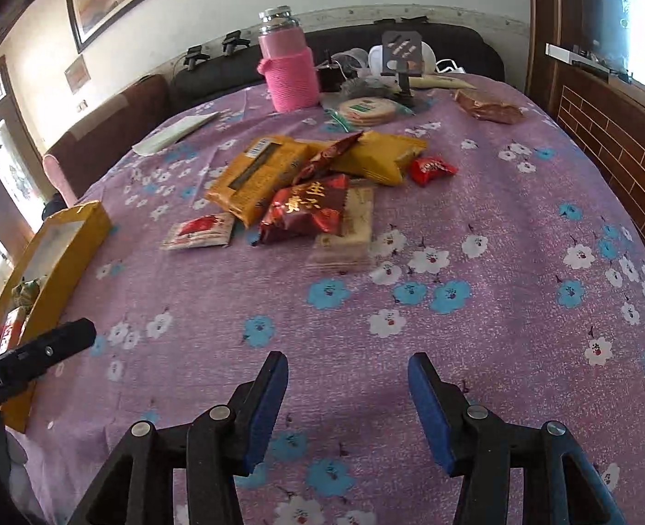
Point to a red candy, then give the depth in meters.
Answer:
(431, 169), 0.218 meters

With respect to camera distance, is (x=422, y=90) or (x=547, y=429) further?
(x=422, y=90)

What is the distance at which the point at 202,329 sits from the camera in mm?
174

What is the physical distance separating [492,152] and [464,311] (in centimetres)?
19.1

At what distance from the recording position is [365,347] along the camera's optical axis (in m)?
0.145

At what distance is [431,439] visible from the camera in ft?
0.238

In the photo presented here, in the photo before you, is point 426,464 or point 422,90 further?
point 422,90

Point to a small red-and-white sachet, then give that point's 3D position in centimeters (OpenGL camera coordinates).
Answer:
(201, 231), at (-10.3, 2.8, -22.5)

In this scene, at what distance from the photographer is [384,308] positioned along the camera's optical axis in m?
0.158

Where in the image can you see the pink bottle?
[291,72]

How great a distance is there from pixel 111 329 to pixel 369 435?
0.222 m

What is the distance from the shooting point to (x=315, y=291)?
0.576ft

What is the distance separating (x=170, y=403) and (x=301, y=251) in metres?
0.136

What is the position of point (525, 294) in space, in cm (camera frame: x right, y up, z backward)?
(12.2, -1.7, -13.8)

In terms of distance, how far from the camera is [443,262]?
6.66 inches

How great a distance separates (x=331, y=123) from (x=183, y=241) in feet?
0.783

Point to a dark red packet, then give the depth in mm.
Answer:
[304,210], 179 mm

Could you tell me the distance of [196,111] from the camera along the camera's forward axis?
1.976 ft

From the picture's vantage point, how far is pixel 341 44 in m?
1.085

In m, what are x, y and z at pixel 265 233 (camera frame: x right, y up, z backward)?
(-0.041, 0.021, -0.201)

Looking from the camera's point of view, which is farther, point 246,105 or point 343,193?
point 246,105
